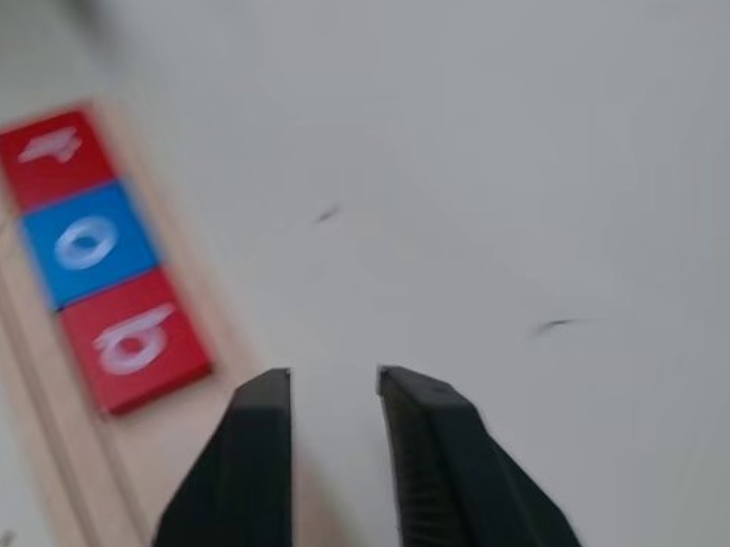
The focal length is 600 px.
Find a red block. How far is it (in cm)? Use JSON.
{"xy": [135, 340], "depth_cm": 15.2}
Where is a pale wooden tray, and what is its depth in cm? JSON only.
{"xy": [108, 475], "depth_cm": 14.6}
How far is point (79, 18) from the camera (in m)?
0.21
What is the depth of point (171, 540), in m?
0.07
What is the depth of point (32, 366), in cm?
15.6
